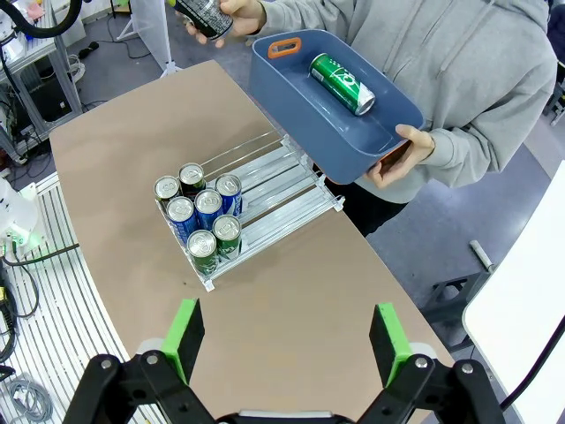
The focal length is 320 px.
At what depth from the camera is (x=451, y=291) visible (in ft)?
5.518

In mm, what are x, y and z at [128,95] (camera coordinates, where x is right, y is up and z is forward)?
(-471, 381, 849)

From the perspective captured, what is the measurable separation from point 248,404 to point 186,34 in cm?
274.8

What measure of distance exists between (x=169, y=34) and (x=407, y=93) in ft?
8.333

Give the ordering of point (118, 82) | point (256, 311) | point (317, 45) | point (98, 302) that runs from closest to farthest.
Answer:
point (317, 45)
point (256, 311)
point (98, 302)
point (118, 82)

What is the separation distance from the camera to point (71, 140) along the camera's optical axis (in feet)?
2.489

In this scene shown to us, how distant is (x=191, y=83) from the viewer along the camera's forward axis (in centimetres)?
89.7

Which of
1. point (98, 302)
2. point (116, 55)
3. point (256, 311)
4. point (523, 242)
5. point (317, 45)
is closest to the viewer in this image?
point (317, 45)

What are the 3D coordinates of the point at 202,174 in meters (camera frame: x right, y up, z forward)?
(-0.160, 0.091, 0.624)

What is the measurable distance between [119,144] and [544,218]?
4.718ft

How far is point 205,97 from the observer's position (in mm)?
877

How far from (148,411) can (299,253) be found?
1.776 ft

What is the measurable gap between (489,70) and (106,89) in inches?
92.00

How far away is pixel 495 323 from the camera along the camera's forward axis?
705 millimetres

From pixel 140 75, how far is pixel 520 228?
3.135m

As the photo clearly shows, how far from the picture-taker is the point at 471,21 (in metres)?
0.398

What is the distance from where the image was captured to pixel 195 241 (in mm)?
545

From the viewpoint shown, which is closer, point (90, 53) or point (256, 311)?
point (256, 311)

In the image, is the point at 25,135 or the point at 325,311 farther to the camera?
the point at 25,135

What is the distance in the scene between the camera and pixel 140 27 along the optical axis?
2019 mm

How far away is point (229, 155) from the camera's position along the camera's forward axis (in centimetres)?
80.0

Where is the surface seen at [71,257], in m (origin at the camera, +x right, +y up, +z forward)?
(-0.582, -0.105, 0.744)

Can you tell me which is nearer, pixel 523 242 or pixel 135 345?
pixel 135 345
